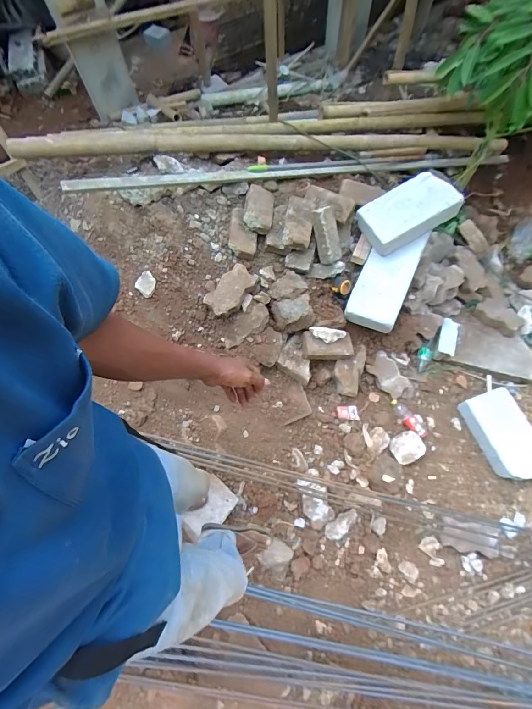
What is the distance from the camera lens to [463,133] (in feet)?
6.832

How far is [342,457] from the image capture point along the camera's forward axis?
60.50 inches

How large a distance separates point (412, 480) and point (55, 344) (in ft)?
5.274

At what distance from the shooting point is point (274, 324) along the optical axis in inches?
57.24

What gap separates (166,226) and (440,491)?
159.6 cm

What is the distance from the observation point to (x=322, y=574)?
4.514ft

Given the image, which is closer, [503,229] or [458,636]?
[458,636]

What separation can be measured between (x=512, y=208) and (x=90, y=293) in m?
2.673

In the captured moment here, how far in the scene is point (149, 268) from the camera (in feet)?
4.511

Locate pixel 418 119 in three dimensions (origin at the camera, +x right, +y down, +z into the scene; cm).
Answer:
(86.2, -132.7, 199.1)

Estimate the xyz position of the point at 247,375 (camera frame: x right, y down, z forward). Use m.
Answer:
(-0.032, 0.037, 0.623)

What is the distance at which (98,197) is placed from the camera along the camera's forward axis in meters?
1.418

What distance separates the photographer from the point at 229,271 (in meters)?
1.429

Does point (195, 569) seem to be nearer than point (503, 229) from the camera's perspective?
Yes

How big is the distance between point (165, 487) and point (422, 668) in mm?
1222

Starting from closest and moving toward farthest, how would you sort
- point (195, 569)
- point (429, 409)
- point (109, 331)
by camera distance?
point (109, 331), point (195, 569), point (429, 409)

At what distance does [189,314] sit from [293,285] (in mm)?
432

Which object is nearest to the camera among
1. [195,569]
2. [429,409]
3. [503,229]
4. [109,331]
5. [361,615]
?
[109,331]

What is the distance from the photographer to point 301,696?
43.66 inches

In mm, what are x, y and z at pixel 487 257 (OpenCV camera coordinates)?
(1187, -517, 1892)

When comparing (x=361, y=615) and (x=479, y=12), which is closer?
(x=361, y=615)

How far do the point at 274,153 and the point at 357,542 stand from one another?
1.778m

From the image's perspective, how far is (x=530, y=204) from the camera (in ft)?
7.211
